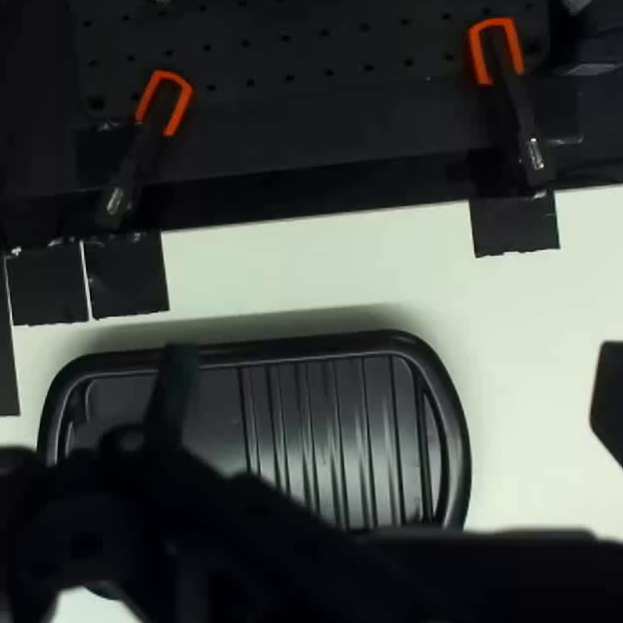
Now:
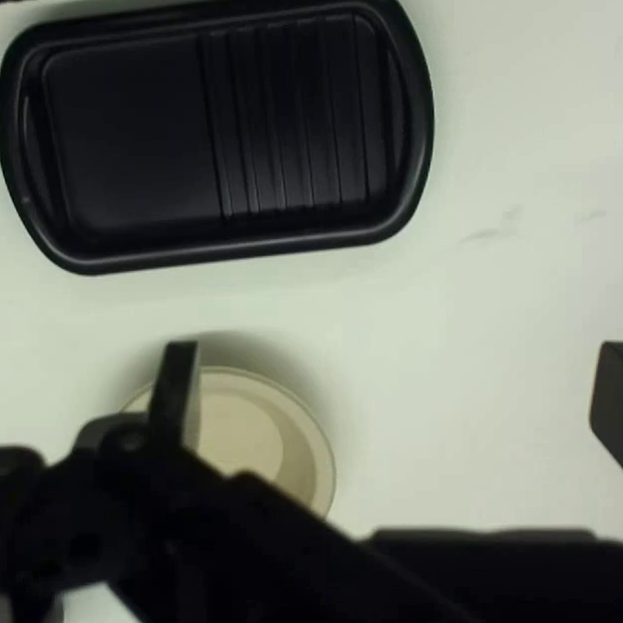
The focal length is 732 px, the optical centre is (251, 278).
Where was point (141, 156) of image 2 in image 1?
hidden
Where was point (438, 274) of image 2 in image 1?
hidden
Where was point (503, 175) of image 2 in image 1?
[540, 506]
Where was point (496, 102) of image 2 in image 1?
[531, 437]
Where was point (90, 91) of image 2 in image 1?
[131, 413]
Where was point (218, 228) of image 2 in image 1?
hidden
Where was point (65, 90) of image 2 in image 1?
[107, 411]
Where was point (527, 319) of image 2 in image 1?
out of view
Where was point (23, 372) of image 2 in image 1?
out of view
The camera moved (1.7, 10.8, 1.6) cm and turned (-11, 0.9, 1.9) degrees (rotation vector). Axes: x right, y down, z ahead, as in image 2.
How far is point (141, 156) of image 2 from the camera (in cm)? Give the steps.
Match in image 1: hidden, so can't triangulate
Estimated depth ≈ 44.1 cm
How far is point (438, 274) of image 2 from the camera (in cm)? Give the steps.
Match in image 1: hidden, so can't triangulate
Estimated depth ≈ 47.0 cm
